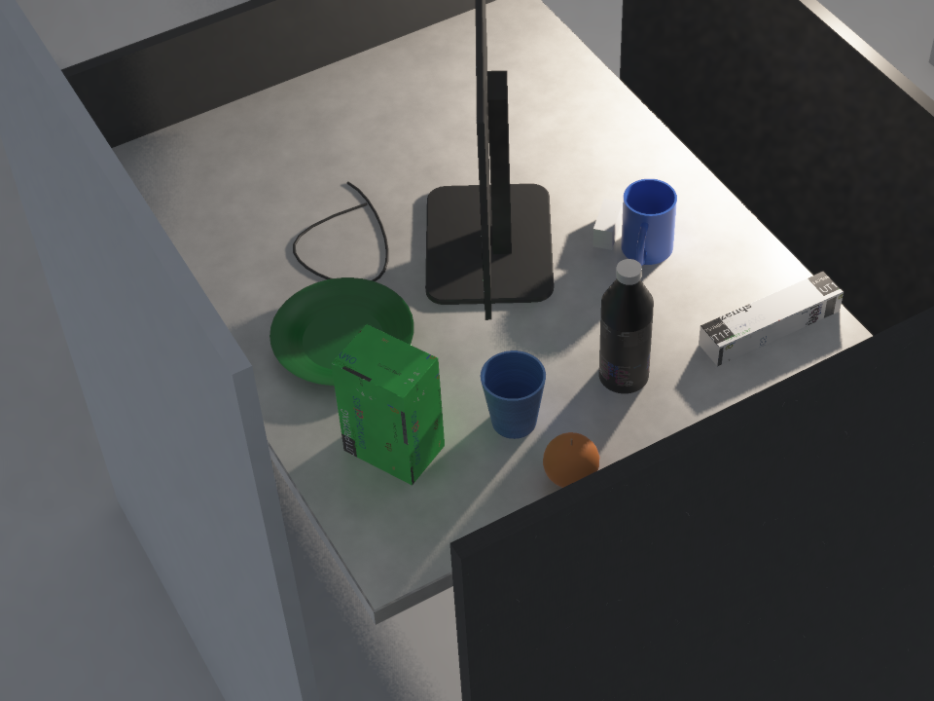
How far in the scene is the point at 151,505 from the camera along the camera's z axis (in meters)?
2.589

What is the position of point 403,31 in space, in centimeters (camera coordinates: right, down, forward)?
(-9.7, -48.7, 262.6)

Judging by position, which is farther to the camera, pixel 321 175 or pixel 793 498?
pixel 321 175

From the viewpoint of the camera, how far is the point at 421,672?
279.8 centimetres

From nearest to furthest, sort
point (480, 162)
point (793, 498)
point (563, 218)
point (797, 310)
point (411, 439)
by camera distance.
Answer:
point (793, 498), point (480, 162), point (411, 439), point (797, 310), point (563, 218)

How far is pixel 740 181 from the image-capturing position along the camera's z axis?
108.13 inches

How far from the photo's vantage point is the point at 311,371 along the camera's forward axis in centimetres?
217.8

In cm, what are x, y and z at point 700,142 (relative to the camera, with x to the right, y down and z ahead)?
(38.2, -34.1, 281.6)

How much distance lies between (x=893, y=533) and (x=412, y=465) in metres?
0.560

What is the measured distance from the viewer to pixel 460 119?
2.502 metres

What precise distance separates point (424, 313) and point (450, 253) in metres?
0.104

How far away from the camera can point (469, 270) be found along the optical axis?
2.288 m

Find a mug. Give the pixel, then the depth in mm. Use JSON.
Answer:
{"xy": [648, 221], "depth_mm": 2235}

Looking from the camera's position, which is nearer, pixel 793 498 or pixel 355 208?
pixel 793 498

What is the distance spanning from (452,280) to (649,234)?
0.873 feet

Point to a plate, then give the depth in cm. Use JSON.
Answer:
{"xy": [334, 323], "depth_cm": 224.1}

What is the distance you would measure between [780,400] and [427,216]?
885 mm

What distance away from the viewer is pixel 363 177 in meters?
2.428

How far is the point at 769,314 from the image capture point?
2.179 metres
